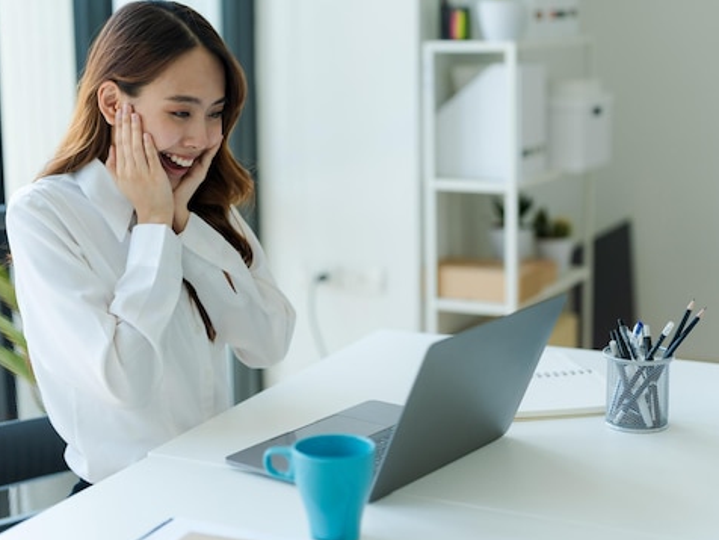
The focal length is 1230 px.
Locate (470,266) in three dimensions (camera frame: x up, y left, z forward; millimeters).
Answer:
(8, -304, 3371)

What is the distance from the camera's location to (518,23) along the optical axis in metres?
3.18

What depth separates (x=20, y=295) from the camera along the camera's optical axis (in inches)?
69.1

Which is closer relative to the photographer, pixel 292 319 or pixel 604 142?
pixel 292 319

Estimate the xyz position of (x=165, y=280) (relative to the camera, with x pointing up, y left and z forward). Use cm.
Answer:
(-2, 28, 174)

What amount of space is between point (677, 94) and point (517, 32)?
123 centimetres

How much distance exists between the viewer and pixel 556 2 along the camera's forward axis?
348 centimetres

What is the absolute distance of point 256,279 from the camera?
6.70 ft

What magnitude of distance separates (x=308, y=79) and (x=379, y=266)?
1.85 feet

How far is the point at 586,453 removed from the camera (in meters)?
1.53

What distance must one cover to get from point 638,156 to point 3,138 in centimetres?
241

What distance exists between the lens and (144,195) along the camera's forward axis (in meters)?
1.82

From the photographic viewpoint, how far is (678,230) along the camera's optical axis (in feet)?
14.1

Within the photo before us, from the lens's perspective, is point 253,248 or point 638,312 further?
point 638,312

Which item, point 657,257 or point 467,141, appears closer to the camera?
point 467,141

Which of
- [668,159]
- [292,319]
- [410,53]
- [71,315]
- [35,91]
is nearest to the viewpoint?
[71,315]

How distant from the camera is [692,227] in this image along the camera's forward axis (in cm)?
429

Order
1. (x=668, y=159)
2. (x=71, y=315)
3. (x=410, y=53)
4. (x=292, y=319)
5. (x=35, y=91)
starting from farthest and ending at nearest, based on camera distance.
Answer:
(x=668, y=159), (x=410, y=53), (x=35, y=91), (x=292, y=319), (x=71, y=315)

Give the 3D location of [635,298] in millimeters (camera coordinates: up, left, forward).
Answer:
(-102, -980, 4382)

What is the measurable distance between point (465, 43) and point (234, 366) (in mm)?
1112

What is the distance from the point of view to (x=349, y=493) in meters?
1.22

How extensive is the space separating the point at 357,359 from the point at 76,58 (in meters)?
1.26

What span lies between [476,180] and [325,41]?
579mm
